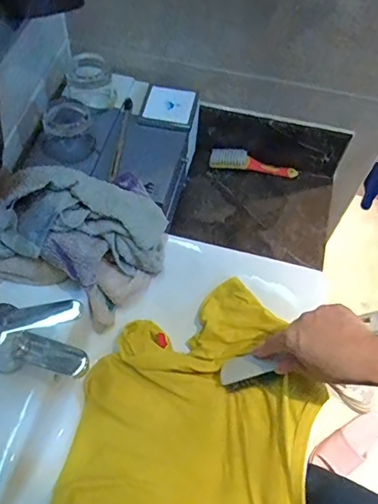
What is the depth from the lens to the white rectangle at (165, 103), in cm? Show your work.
Edge pixels: (145, 101), (192, 110)
Physical size parallel to the image plane ≈ 7.9 cm
Size in pixels = √((192 - 145)² + (110 - 101)²) = 48 px
Focal length ≈ 460 px
Depth = focal length · physical size / size in pixels = 460 · 7.9 / 48 = 75.7 cm
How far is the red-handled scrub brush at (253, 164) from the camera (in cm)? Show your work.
Edge pixels: (209, 160), (298, 172)
Physical size parallel to the image plane ≈ 17.0 cm
Size in pixels = √((298 - 209)² + (172 - 160)²) = 90 px
Depth = focal length · physical size / size in pixels = 460 · 17.0 / 90 = 86.9 cm
